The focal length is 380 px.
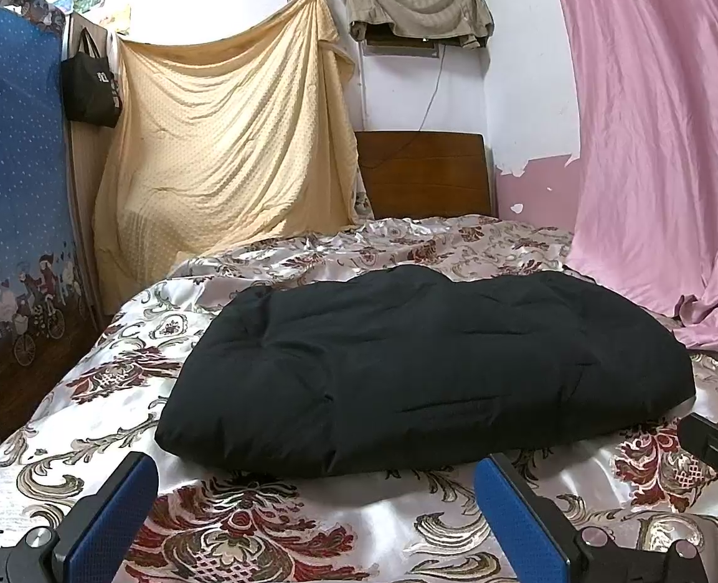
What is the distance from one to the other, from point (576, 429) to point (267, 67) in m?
1.892

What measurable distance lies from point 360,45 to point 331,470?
2.144m

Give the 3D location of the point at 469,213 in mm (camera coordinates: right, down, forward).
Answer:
(593, -430, 1985)

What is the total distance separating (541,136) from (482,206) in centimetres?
57.0

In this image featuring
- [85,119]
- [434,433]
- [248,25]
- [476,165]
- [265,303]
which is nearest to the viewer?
[434,433]

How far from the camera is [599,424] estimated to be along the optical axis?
0.273 metres

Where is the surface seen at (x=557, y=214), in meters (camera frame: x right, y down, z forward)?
(0.849, -0.353, 1.475)

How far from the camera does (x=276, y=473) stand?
0.811 ft

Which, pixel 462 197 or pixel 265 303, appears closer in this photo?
pixel 265 303

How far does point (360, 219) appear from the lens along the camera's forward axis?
1.887 m

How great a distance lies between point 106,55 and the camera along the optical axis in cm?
123.6

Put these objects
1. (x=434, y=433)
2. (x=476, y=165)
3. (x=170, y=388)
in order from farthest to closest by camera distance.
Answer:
(x=476, y=165), (x=170, y=388), (x=434, y=433)

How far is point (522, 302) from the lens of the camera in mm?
384

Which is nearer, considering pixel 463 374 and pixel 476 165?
pixel 463 374

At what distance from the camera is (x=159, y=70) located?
57.85 inches

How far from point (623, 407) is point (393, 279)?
0.264m

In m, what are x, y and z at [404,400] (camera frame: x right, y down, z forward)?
(0.033, 0.076, 0.261)

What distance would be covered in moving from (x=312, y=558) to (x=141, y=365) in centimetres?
32.4

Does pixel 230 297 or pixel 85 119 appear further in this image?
pixel 85 119

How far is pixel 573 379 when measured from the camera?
275mm

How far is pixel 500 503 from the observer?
9.0 cm

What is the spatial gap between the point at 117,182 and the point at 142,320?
40.78 inches

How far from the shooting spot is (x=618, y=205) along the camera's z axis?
0.873 m
